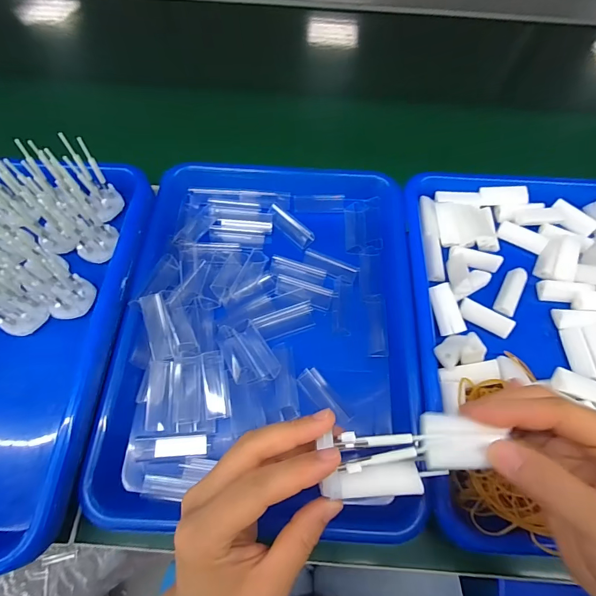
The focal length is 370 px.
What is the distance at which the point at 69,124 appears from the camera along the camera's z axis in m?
0.45

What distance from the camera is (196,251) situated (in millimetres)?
353

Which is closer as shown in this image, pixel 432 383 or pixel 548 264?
pixel 432 383

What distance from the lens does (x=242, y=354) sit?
0.31m

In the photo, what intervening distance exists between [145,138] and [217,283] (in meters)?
0.33

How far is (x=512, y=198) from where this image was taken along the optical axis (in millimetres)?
375

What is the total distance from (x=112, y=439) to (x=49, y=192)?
0.750 feet

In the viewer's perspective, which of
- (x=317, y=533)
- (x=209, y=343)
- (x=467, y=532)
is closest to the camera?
(x=317, y=533)

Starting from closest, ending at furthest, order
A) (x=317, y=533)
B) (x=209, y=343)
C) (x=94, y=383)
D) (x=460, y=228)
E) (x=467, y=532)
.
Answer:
(x=317, y=533) < (x=467, y=532) < (x=94, y=383) < (x=209, y=343) < (x=460, y=228)

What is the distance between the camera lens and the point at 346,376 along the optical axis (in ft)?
1.04

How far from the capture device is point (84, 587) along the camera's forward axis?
621 millimetres

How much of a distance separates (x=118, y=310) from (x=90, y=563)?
1.950 ft

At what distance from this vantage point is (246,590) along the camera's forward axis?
0.597 feet

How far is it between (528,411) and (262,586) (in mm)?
163

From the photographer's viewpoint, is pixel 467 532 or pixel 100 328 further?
pixel 100 328

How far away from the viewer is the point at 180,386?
29.2cm

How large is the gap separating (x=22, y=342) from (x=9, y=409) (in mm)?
54

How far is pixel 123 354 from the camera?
30.1cm

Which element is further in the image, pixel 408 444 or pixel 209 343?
pixel 209 343

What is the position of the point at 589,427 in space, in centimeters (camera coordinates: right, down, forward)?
(14.4, 6.4, 18.2)

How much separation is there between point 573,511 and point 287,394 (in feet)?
0.63

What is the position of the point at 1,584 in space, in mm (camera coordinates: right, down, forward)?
(-463, 447, 572)

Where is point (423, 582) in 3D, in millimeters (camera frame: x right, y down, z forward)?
(135, 306, 393)
